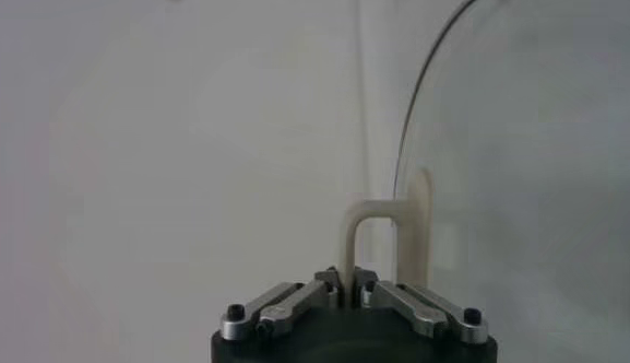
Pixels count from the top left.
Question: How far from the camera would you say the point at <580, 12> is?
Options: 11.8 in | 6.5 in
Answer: 6.5 in

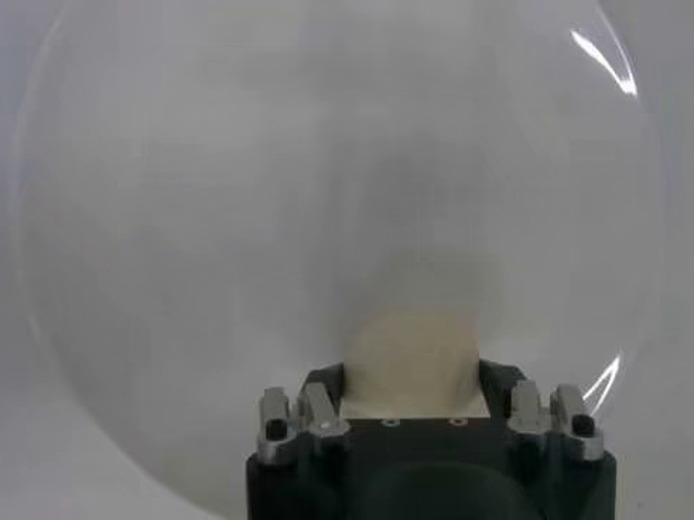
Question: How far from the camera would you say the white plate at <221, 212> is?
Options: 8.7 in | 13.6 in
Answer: 8.7 in

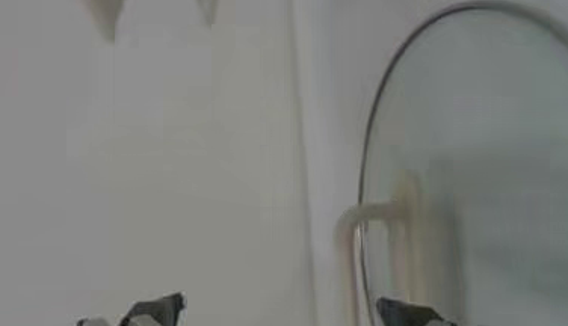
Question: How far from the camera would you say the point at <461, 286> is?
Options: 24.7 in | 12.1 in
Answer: 12.1 in

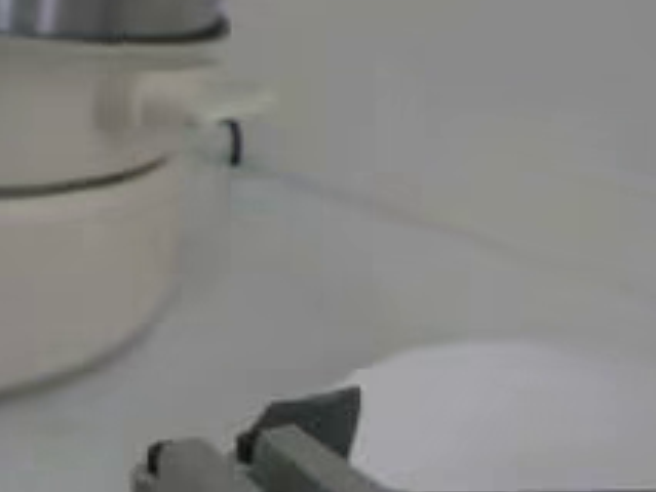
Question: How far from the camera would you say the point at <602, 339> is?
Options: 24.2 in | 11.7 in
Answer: 24.2 in

